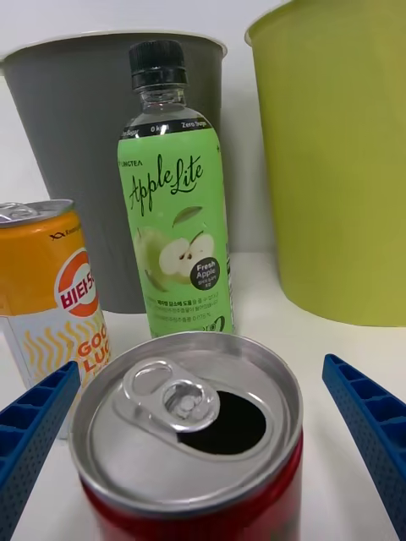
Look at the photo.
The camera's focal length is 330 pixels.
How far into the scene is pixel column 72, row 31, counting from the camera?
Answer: Pixel column 72, row 31 sits about 382 millimeters away.
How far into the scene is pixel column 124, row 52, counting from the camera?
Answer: Pixel column 124, row 52 sits about 221 millimeters away.
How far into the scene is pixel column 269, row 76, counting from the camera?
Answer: Pixel column 269, row 76 sits about 239 millimeters away.
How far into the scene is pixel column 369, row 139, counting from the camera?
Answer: Pixel column 369, row 139 sits about 207 millimeters away.
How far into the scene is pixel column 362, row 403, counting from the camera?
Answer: Pixel column 362, row 403 sits about 111 millimeters away.
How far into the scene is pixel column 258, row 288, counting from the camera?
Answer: Pixel column 258, row 288 sits about 353 millimeters away.
